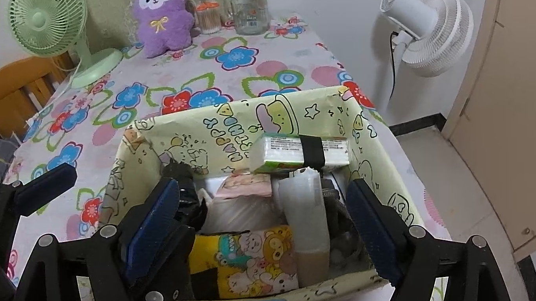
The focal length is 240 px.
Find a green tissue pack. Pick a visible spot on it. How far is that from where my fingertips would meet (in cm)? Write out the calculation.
Where the fingertips would meet: at (264, 183), depth ~ 12.9 cm
Green tissue pack: at (299, 153), depth ~ 17.4 cm
Forward = object depth - fingertip depth = 17.4 - 12.9 = 4.5 cm
Right of the fingertips ~ 2.6 cm
Down from the fingertips ~ -1.0 cm
Straight-line distance = sqrt(forward**2 + right**2 + down**2) = sqrt(4.5**2 + 2.6**2 + (-1.0)**2) = 5.3 cm
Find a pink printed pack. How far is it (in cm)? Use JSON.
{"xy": [244, 186], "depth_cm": 17.9}
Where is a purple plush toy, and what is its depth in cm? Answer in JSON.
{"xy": [164, 14], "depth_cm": 48.4}
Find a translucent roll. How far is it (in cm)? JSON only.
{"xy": [305, 213], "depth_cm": 15.7}
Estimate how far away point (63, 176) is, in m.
0.120
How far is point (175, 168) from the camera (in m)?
0.198
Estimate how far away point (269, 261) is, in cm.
14.3
